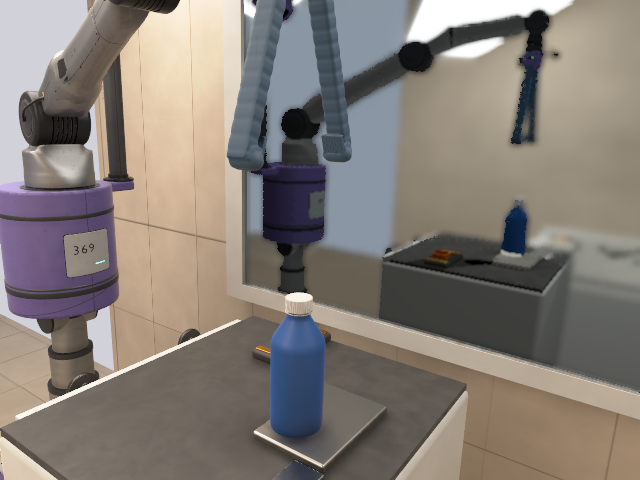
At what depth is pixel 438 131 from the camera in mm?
1300

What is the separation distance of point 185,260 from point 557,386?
1435 millimetres

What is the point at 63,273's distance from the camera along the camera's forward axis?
1.308m

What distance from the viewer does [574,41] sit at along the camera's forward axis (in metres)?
1.091

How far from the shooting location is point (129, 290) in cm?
232.1

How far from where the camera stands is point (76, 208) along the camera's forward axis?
4.247 ft

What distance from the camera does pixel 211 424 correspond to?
82.8 centimetres

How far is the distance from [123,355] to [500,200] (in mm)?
1979

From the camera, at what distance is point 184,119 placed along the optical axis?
1908 mm

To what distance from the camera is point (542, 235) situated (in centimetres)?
120.0

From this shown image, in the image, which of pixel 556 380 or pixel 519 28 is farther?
pixel 556 380

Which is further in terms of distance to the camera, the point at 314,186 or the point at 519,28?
the point at 314,186

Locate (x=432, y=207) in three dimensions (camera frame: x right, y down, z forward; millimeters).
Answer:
(305, -88, 1346)

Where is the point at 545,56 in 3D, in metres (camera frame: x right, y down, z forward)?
(0.512, -0.416, 1.129)

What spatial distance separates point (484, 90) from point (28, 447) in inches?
46.44

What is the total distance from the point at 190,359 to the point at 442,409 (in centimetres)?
51.9

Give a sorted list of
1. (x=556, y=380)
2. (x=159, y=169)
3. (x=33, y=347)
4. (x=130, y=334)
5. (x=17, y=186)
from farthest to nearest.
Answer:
1. (x=33, y=347)
2. (x=130, y=334)
3. (x=159, y=169)
4. (x=17, y=186)
5. (x=556, y=380)

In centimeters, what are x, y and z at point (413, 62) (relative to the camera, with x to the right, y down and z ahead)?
(24.5, -46.6, 130.5)

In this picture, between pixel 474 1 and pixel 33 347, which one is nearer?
pixel 474 1

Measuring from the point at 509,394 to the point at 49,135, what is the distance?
1400mm

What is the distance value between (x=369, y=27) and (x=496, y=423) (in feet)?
3.802

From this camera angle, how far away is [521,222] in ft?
4.010

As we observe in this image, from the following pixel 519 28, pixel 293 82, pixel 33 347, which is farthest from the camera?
pixel 33 347
